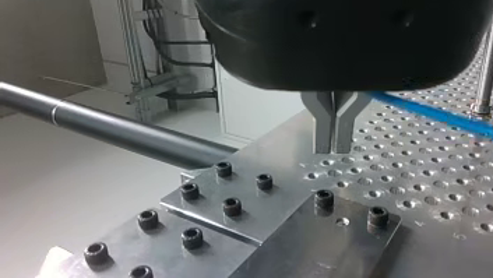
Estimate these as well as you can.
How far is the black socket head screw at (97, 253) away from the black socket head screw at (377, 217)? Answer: 12.9cm
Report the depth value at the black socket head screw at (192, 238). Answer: 19.7cm
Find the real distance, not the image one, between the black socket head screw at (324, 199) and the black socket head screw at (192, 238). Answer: 6.8cm
